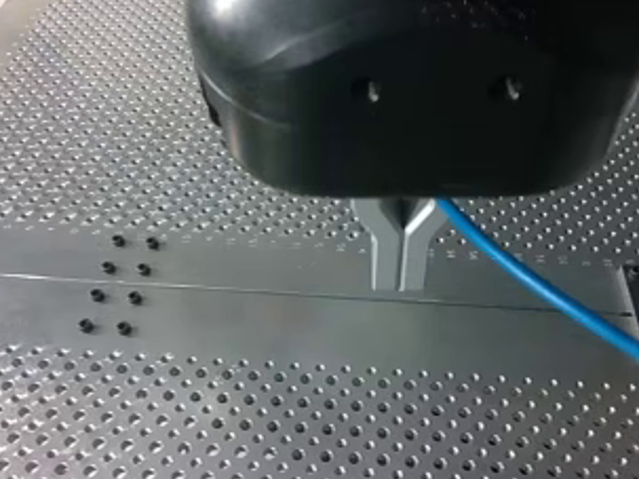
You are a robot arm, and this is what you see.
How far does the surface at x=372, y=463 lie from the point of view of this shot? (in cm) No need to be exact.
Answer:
It's 45 centimeters away.
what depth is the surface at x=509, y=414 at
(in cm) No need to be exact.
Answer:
It's about 47 centimeters away.
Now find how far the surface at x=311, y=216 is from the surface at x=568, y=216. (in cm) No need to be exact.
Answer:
Just about 24 centimeters.
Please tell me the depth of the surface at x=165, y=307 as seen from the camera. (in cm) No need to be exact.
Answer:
Looks like 54 centimeters.
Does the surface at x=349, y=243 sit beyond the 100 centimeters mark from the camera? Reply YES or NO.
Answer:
NO
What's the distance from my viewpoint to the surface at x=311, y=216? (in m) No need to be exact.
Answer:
Looks like 0.60 meters.
